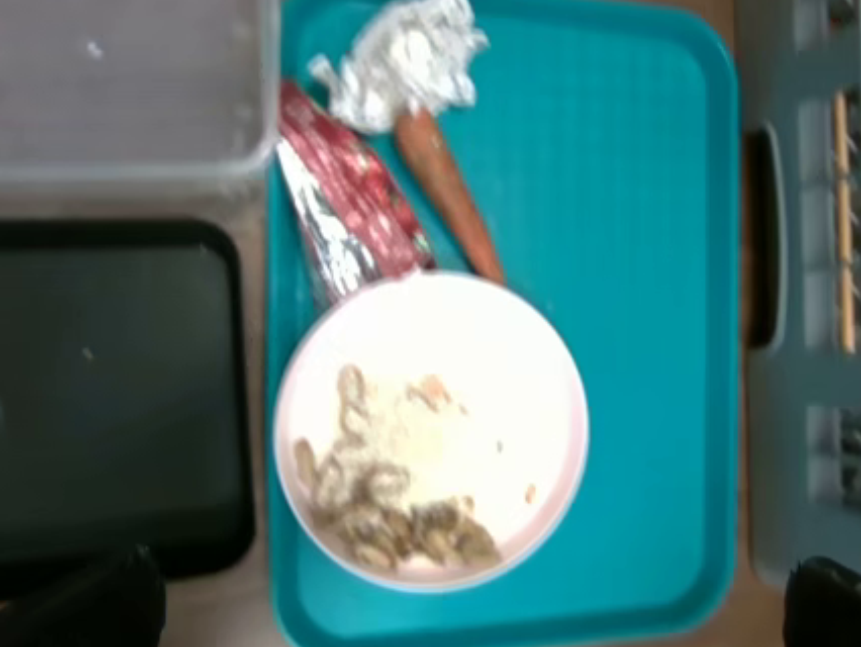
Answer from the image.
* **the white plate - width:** 0.19 m
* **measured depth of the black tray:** 0.35 m
